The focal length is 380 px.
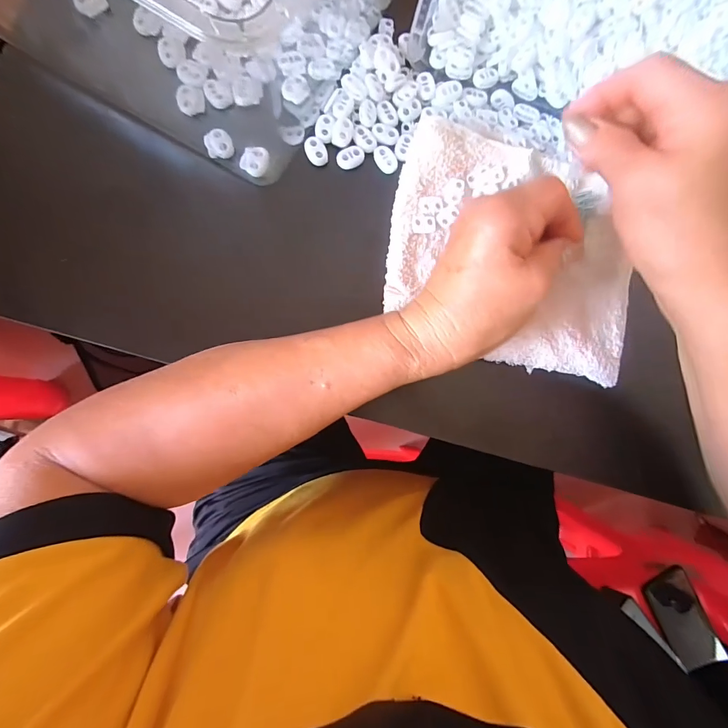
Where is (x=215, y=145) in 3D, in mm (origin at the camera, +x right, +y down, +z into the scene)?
(-109, -160, 275)

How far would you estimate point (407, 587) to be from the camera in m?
0.22

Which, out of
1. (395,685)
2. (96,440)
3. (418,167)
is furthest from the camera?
(418,167)

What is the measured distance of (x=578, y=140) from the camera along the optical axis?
228mm

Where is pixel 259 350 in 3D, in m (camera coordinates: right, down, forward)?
(-0.061, -0.008, 0.222)

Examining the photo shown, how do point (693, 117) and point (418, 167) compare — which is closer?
point (693, 117)

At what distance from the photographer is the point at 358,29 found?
0.31 m

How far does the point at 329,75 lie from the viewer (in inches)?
11.73

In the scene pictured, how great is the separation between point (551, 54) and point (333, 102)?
0.583 feet

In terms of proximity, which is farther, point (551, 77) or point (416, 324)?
point (551, 77)

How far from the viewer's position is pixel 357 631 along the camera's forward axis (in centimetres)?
18.4

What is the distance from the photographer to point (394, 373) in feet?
0.70

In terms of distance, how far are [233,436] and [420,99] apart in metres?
0.30

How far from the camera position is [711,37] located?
0.30 metres

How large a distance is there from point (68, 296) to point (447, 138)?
29.7cm

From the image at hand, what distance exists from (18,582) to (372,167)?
322 millimetres

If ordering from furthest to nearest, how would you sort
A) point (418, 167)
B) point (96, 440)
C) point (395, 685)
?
point (418, 167) > point (96, 440) > point (395, 685)

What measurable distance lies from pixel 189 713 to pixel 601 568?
2.444 ft

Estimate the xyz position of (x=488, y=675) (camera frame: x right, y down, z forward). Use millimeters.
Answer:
(59, 148, 179)

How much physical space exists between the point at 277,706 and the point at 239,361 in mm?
158

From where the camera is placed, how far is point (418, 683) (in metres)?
0.17

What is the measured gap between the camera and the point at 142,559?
7.63 inches

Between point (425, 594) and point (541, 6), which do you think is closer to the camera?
point (425, 594)
